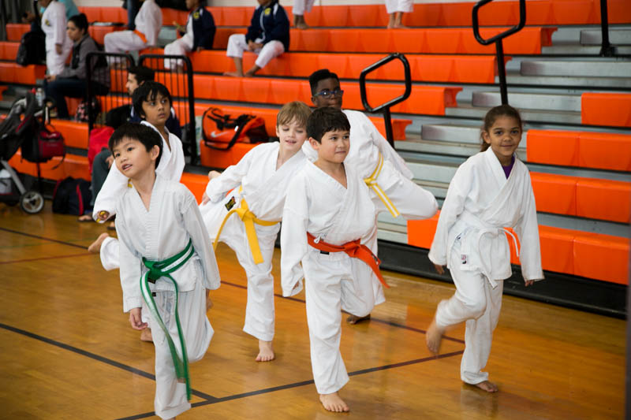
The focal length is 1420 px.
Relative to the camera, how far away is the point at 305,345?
7.39 meters

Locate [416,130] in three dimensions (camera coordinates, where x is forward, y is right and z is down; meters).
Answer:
(12.67, 0.91, -0.71)

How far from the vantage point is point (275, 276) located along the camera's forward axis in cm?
1003

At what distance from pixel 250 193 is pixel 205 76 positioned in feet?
29.8

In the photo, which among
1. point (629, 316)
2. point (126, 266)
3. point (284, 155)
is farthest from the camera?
point (284, 155)

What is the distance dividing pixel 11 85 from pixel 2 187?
21.5 feet

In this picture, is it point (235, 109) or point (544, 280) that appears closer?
point (544, 280)

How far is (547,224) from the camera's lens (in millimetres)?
9672

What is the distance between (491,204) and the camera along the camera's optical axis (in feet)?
20.4

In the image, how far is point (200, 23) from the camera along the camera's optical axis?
16.7m

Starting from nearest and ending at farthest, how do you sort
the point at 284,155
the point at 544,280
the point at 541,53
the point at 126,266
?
the point at 126,266 → the point at 284,155 → the point at 544,280 → the point at 541,53

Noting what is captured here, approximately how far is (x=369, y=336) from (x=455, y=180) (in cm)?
163

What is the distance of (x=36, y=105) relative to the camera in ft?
45.9

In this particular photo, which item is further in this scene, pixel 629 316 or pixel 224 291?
pixel 224 291

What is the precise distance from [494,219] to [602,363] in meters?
1.21

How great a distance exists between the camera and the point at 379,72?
1368 centimetres

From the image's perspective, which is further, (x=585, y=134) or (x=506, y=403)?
(x=585, y=134)

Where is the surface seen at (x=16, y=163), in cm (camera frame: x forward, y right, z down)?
(1662, -351, -55)

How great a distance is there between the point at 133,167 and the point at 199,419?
1.08m

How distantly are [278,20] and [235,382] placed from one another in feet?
29.2

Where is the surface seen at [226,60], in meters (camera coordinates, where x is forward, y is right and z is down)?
(16.51, -1.03, -1.75)

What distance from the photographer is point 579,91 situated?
11.4m

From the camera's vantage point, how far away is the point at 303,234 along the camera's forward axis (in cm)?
564
